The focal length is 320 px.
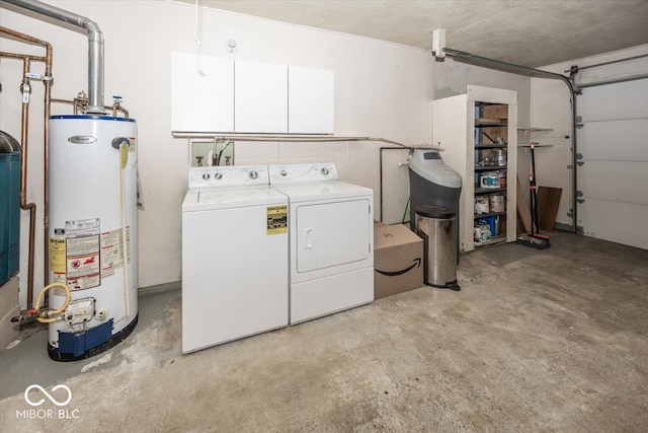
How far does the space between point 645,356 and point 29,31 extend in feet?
14.9

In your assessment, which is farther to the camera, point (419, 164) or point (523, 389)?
point (419, 164)

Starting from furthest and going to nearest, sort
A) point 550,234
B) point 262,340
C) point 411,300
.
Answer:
point 550,234 → point 411,300 → point 262,340

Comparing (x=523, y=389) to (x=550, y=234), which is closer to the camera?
(x=523, y=389)

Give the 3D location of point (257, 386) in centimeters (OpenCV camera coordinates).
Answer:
(-35, 91, 168)

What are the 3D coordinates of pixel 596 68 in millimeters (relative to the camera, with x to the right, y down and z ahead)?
(3783, -2049, 4375)

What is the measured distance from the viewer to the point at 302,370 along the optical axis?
5.91ft

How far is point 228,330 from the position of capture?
80.8 inches

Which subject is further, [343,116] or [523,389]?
[343,116]

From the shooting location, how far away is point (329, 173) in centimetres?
307

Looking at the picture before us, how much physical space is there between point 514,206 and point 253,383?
3.94 metres

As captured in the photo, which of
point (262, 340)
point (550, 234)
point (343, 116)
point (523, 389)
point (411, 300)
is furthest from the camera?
point (550, 234)

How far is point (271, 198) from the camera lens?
213 centimetres

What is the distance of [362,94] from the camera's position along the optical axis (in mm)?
3543

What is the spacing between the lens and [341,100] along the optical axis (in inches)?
134

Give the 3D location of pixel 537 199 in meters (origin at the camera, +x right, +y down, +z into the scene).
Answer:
(3.47, -0.28, 5.13)

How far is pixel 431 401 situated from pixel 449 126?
3.20 m

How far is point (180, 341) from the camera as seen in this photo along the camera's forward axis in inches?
82.7

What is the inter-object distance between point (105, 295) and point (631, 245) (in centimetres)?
582

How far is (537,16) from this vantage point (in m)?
3.07

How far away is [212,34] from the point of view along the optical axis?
9.09 ft

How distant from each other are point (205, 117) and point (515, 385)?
2.89 m

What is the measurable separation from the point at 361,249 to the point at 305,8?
2.16m
